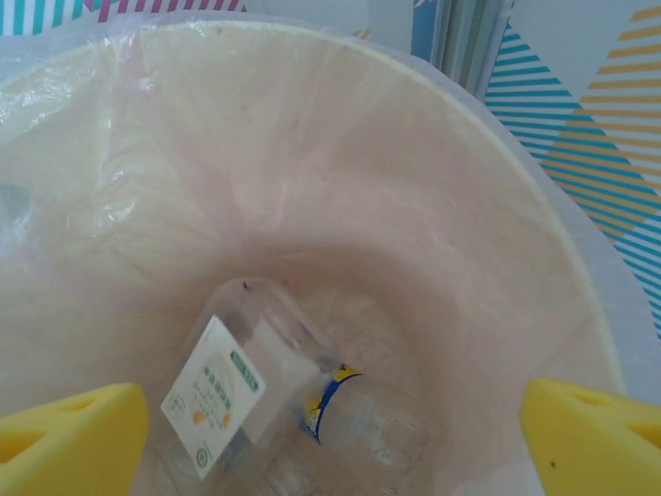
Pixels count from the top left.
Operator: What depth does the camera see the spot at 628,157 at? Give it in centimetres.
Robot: 25.3 cm.
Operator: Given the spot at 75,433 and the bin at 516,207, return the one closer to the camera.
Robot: The spot at 75,433.
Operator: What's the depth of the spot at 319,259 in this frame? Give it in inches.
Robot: 13.0 in.
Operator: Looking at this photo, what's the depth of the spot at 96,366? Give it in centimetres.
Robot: 26.5 cm.
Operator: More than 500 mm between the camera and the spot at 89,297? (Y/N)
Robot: N.
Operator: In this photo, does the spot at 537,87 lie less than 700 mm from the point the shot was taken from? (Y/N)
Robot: Y.
